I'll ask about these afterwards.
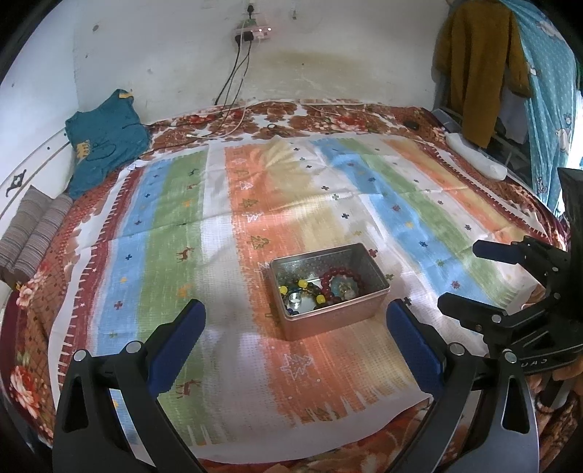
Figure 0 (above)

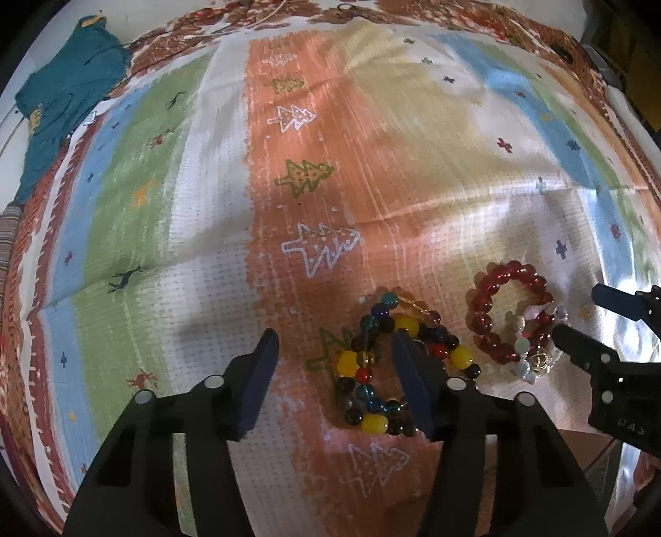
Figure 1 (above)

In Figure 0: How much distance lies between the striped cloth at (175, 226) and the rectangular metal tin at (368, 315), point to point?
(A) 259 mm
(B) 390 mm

(B) 390 mm

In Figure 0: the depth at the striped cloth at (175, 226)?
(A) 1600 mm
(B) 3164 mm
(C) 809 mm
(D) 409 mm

(D) 409 mm

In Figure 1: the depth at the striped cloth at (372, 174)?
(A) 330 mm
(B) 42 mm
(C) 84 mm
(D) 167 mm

(D) 167 mm

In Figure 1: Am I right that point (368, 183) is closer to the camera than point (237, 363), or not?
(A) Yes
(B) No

(B) No

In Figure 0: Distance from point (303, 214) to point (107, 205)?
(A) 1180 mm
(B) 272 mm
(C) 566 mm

(C) 566 mm

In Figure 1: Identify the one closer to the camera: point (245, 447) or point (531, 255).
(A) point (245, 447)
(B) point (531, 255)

(A) point (245, 447)

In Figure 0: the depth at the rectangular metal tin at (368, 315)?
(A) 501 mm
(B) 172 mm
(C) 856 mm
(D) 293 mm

(D) 293 mm

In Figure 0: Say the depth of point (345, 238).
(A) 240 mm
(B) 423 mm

(B) 423 mm

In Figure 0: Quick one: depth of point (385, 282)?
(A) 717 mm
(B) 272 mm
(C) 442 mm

(B) 272 mm

